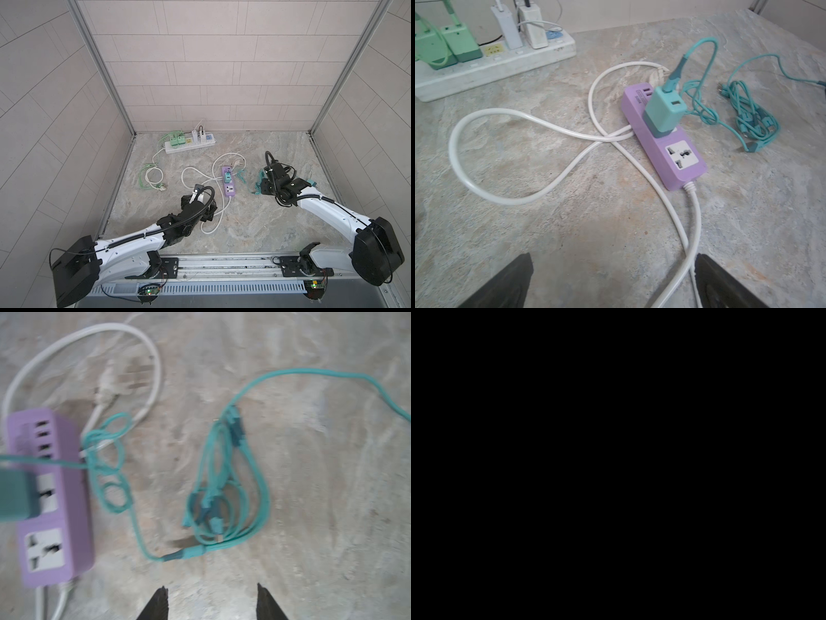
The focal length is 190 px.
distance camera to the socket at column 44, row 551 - 17.8 centimeters.
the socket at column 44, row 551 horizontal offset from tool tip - Left: 15.6 centimeters.
